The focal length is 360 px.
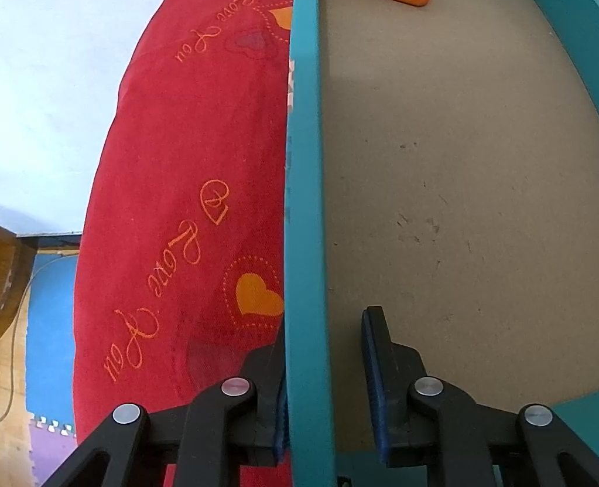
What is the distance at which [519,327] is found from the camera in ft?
0.376

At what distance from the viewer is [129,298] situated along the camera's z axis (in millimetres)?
129

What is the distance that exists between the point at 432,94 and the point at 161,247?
136 millimetres

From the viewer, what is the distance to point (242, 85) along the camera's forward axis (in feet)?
0.527

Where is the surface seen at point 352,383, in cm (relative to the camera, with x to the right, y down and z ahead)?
(1.7, 4.8, 11.6)

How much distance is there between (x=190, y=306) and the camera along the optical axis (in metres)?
0.127

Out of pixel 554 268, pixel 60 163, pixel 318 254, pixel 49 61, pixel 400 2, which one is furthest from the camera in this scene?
pixel 60 163

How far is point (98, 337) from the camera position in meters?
0.124

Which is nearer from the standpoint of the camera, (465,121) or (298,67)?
(298,67)

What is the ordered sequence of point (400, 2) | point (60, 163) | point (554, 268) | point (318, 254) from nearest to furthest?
point (318, 254)
point (554, 268)
point (400, 2)
point (60, 163)

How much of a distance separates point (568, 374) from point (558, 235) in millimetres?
59

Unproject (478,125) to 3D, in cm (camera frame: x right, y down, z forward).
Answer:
(8.0, -5.3, 14.1)

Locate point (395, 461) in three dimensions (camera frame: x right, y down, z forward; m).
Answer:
(0.019, 0.048, 0.066)

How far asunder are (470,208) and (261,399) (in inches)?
4.12

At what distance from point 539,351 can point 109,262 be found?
0.175 metres

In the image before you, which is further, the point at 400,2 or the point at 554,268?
the point at 400,2

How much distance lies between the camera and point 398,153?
0.140m

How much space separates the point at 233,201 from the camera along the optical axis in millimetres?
140

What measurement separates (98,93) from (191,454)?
0.435 m

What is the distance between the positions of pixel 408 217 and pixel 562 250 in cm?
7.1

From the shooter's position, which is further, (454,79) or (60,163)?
(60,163)

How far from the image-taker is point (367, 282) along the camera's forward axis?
0.412 ft

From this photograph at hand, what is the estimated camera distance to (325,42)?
0.163m
